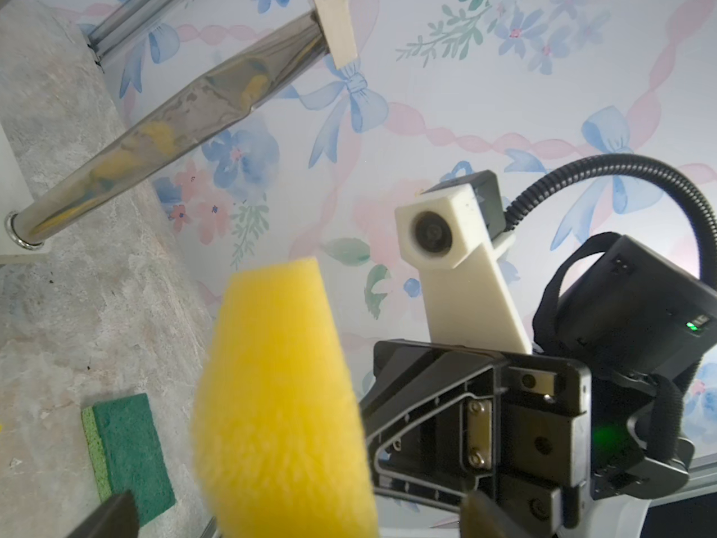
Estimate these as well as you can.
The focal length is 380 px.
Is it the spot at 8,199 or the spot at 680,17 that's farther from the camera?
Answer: The spot at 680,17
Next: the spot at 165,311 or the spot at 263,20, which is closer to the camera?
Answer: The spot at 165,311
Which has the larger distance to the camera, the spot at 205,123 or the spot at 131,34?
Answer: The spot at 131,34
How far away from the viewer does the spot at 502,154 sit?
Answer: Around 63.0 cm
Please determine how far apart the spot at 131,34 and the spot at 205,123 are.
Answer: Around 58.2 cm
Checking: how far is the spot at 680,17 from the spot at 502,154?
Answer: Around 25.2 cm
